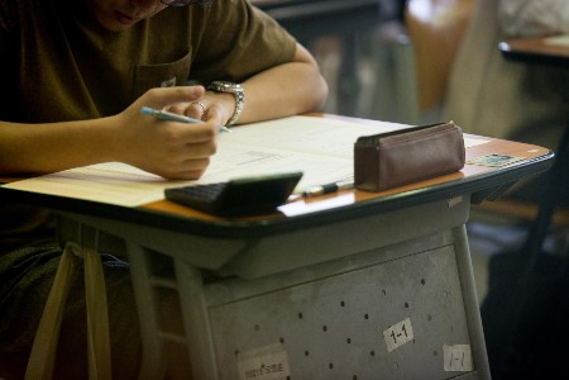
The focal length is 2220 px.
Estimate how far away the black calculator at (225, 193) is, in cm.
206.0
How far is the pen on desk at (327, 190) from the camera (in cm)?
213.6
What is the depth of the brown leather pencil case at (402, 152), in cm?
215.8
